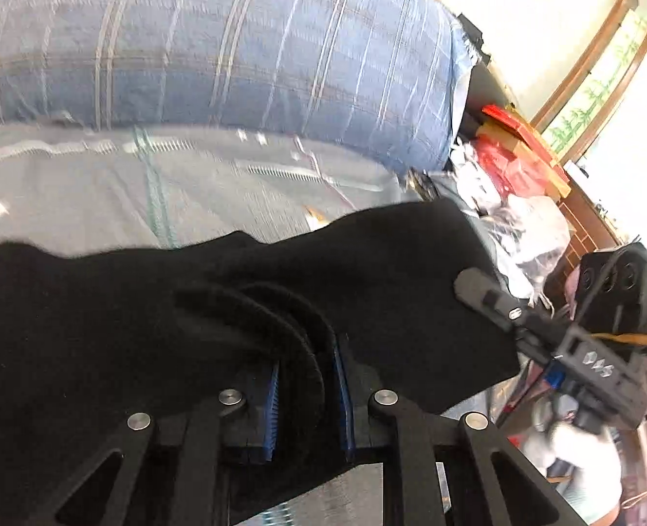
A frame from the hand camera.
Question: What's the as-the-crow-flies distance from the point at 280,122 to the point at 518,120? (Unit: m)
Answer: 0.735 m.

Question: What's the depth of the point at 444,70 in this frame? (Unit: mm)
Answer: 577 mm.

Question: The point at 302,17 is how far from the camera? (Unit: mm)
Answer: 328 mm.

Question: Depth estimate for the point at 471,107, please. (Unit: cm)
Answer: 76.4 cm.

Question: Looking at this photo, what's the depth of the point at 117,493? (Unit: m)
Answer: 0.036 m.

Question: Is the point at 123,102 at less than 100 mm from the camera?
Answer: Nope.

